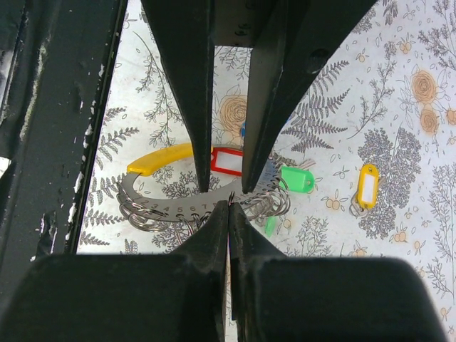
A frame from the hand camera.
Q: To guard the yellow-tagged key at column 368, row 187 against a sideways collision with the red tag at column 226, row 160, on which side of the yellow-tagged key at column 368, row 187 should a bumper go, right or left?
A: left
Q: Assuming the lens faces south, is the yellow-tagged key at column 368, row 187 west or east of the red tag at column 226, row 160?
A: west
